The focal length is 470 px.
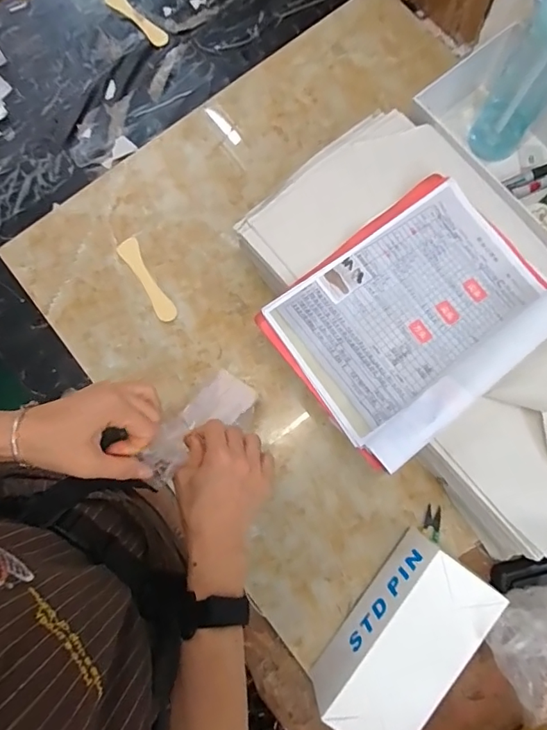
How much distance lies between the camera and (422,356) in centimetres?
58.8

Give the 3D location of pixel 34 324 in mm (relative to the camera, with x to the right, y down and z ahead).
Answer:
(-376, -63, 751)

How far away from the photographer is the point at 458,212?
0.612 metres

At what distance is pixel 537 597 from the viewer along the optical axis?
61.2 centimetres

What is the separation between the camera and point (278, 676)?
635 mm

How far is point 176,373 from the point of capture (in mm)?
714

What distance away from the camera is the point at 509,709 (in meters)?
0.637

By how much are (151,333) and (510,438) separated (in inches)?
20.56

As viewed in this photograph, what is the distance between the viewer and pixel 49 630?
0.284 meters

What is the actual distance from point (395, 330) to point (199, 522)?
0.336 m

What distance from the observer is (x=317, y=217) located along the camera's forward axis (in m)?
0.632

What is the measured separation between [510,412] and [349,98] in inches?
22.52

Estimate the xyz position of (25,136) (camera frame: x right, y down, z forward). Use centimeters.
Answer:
(-42.9, -39.4, 83.2)

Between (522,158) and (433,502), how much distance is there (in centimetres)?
55.9

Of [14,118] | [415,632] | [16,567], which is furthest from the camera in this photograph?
[14,118]

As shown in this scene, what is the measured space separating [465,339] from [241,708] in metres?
0.455

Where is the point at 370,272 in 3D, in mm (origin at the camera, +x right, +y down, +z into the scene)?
(126, -119, 612)

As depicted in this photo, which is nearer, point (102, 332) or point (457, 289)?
point (457, 289)

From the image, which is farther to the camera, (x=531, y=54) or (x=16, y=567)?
(x=531, y=54)

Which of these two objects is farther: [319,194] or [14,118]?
[14,118]

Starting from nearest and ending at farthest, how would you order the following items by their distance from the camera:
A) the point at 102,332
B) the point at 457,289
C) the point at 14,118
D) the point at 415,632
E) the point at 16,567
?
the point at 16,567
the point at 415,632
the point at 457,289
the point at 102,332
the point at 14,118

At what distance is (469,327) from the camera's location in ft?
1.925

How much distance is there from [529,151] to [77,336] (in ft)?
2.554
